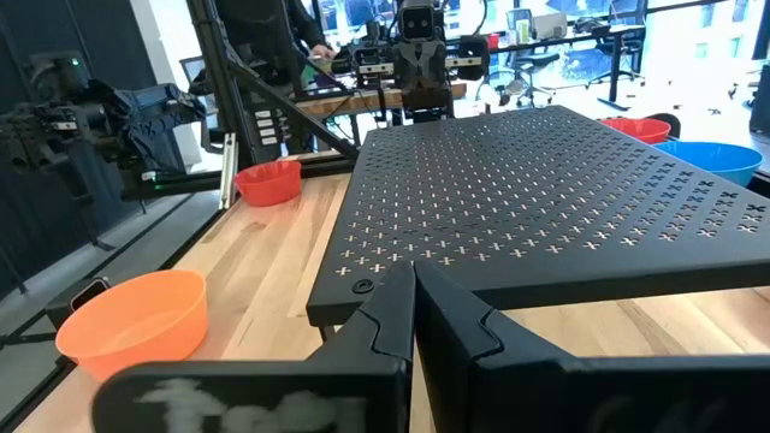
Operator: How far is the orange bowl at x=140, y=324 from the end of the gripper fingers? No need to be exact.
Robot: 39 centimeters.
